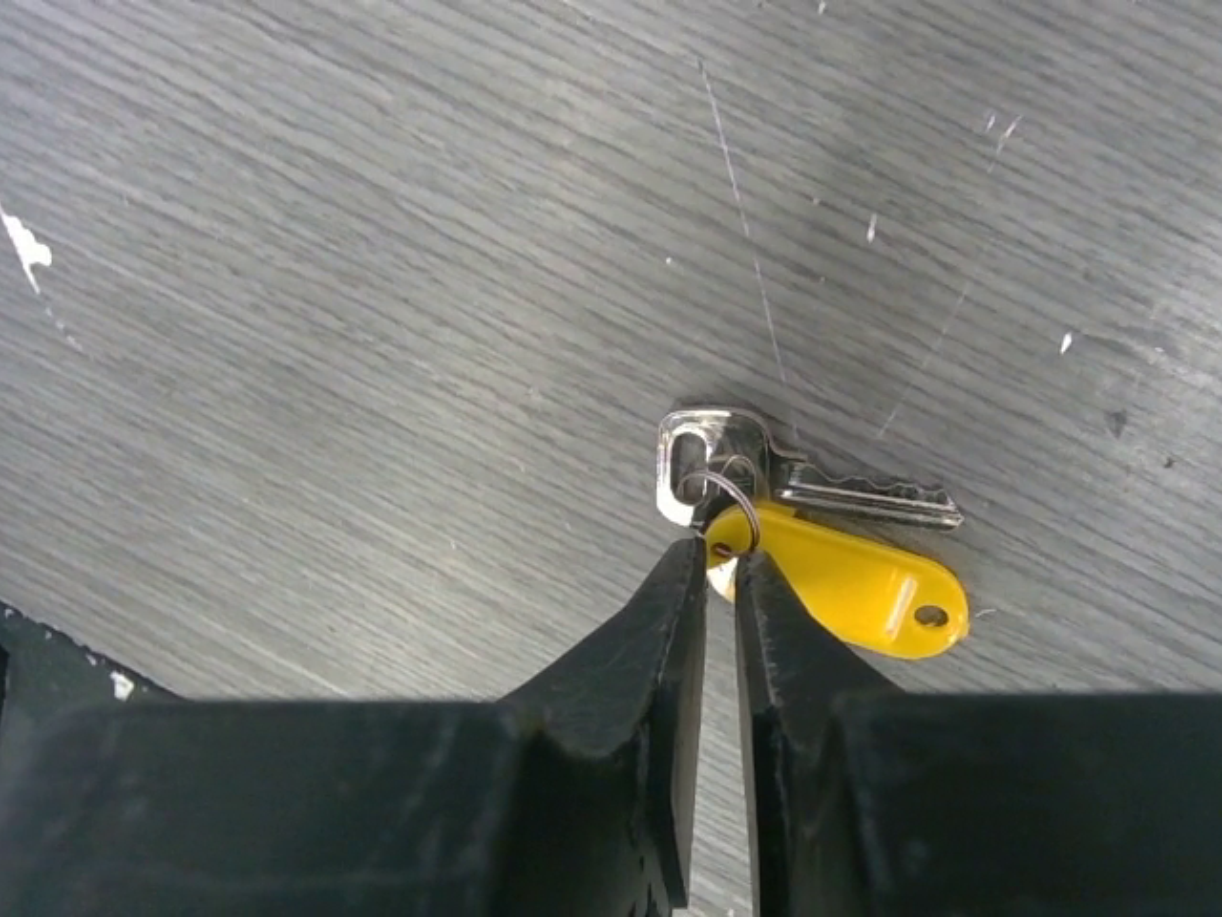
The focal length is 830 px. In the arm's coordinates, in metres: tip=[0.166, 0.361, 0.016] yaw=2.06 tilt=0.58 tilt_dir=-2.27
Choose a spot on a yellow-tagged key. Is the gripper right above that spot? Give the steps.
Yellow-tagged key: at (865, 583)
Where the gripper would land: (725, 555)
Gap right in the image ~ 0.026 m
Gap up in the image ~ 0.001 m
Image right, in the arm's axes = (cos(yaw), sin(yaw)) = (cos(2.06), sin(2.06)) = (-0.470, 0.883)
Image up, in the arm's axes = (-sin(yaw), cos(yaw)) = (-0.883, -0.470)
Move = gap right * image right + gap up * image up = 0.026 * (-0.470, 0.883) + 0.001 * (-0.883, -0.470) = (-0.013, 0.022) m
New position = tip + move = (0.166, 0.361) + (-0.013, 0.022) = (0.153, 0.383) m
Distance to move = sqrt((-0.013)**2 + 0.022**2) = 0.026 m
Lined up (within 0.02 m)? 0.026 >= 0.02, so no
